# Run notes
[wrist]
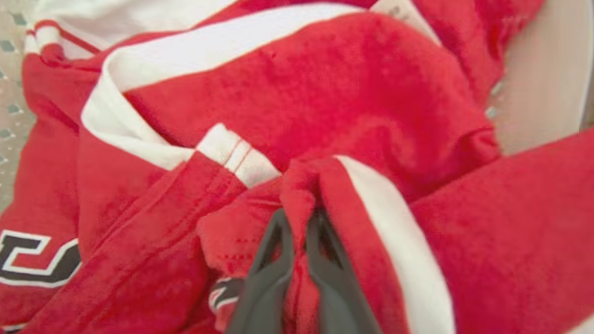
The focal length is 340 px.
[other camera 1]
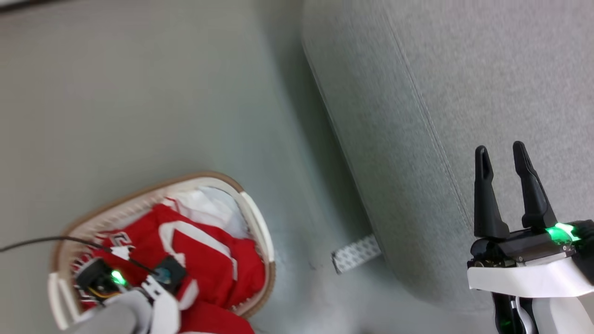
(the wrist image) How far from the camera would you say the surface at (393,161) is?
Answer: Around 12.4cm.
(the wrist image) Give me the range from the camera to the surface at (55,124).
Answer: Maybe 14.4cm.
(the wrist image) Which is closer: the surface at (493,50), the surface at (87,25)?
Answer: Pretty sure it's the surface at (493,50).
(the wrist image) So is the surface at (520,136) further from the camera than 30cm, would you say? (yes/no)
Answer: no
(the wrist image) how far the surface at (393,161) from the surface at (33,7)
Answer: I get 16.7cm.
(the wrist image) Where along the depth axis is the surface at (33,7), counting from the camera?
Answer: It's 14.5cm away.
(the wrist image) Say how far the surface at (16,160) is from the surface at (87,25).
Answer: My estimate is 7.5cm.
